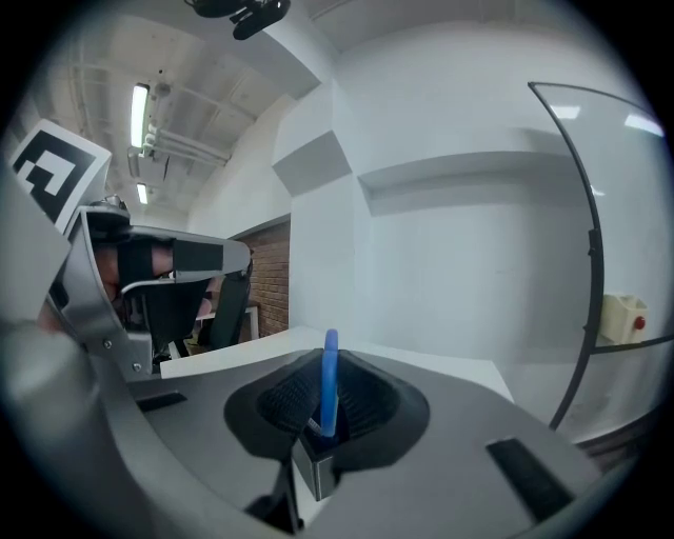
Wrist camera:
Taking point (320, 299) as the reference, point (269, 241) is farther away by 604 millimeters.
In camera coordinates, point (192, 206) has a depth of 3585 millimeters.
Of point (309, 175) and point (445, 306), the one nearer the lens is point (445, 306).
Point (451, 332) appears at a camera distance of 561 millimeters.
In camera coordinates, point (281, 158) has a depth of 691 millimeters.
Taking depth into account, point (269, 241) and point (320, 299) are 881 millimeters apart.
